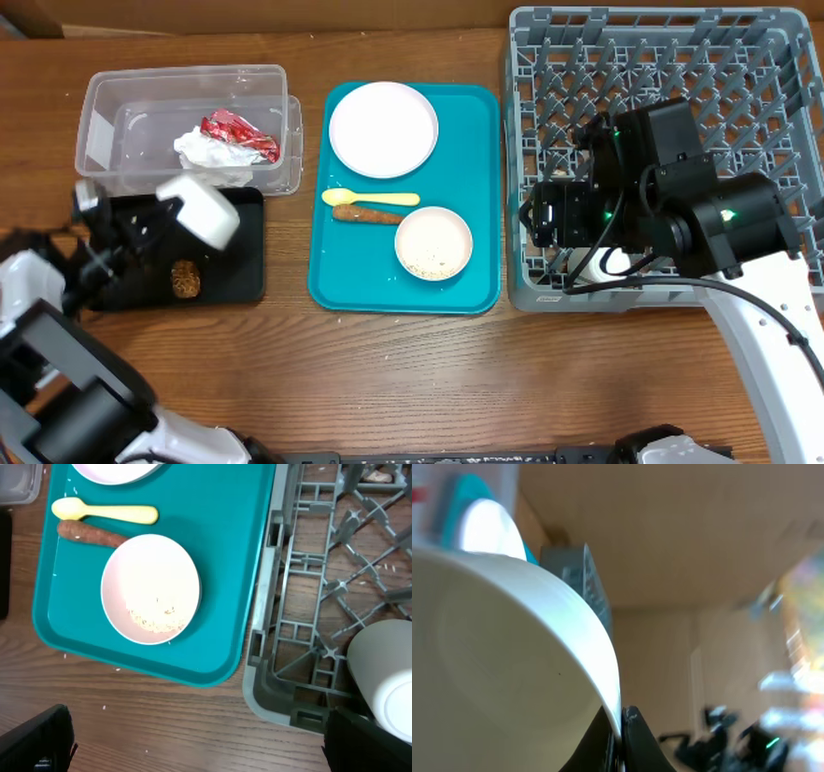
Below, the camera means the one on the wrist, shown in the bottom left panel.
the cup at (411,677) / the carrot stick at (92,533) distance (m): 0.36
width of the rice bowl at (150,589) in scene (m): 0.11
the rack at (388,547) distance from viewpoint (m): 0.30
